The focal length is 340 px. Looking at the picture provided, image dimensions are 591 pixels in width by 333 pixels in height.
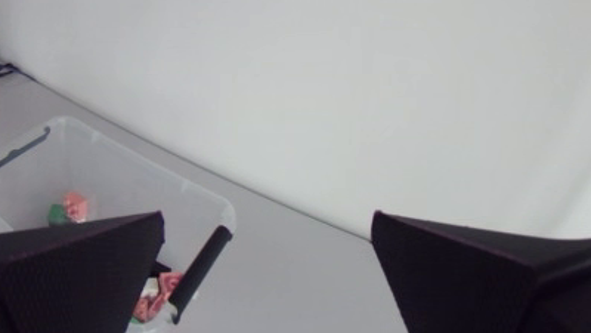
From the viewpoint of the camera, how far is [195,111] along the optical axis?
2.051 ft

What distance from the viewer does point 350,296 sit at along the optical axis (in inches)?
21.02

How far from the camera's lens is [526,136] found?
492mm

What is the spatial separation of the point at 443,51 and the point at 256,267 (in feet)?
1.477

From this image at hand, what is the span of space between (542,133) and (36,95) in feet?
3.655

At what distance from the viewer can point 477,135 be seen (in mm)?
516

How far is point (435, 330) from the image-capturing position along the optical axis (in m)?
0.078

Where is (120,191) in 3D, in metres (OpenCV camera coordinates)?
(-0.226, 0.037, 0.395)

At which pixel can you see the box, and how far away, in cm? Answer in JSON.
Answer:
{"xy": [200, 209], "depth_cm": 37.1}

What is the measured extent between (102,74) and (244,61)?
13.82 inches

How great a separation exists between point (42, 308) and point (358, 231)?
0.658 m

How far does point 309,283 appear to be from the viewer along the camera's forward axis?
0.532 meters

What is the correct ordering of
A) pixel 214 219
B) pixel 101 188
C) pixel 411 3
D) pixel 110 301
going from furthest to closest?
pixel 411 3 > pixel 101 188 > pixel 214 219 > pixel 110 301

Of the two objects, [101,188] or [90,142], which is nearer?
[90,142]

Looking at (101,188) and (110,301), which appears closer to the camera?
(110,301)

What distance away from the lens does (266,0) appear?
0.488 m

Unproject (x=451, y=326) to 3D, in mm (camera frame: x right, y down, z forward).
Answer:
(39, 41, 71)

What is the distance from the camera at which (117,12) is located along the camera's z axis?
552mm
